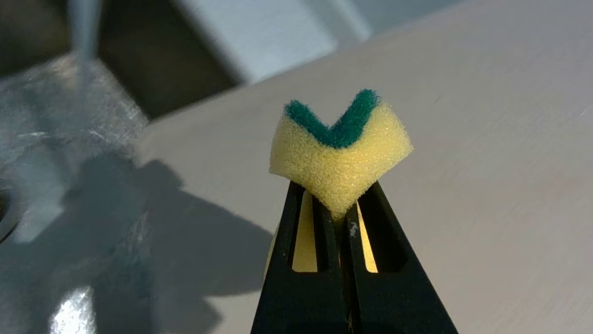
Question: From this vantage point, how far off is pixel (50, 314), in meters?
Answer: ~0.448 meters

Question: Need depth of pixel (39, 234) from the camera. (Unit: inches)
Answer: ~18.7 inches

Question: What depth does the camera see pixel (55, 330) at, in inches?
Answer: ~17.5 inches

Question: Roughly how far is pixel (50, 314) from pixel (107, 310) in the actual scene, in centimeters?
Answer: ~6.1 centimeters

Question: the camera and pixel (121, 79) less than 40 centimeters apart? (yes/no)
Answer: no

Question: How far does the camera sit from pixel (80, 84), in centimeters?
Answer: ~56.4 centimeters

